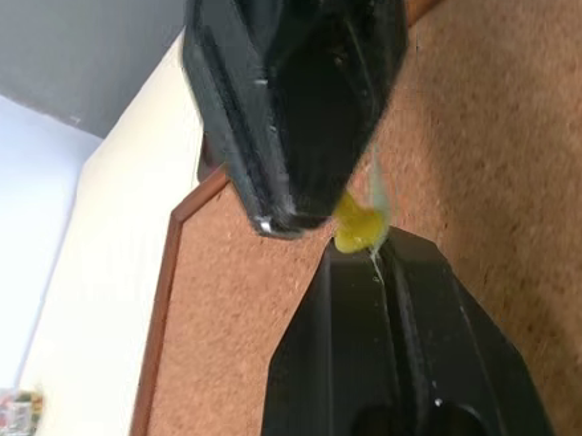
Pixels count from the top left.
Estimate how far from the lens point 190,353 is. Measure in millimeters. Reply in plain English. About 254 mm.
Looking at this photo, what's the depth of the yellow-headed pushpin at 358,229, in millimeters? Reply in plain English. 88 mm from the camera.
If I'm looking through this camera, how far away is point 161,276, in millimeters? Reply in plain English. Looks like 321 mm.
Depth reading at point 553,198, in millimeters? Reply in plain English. I'd estimate 119 mm.
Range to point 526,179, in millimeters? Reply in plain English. It's 127 mm away.
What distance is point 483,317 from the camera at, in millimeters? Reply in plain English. It's about 69 mm away.
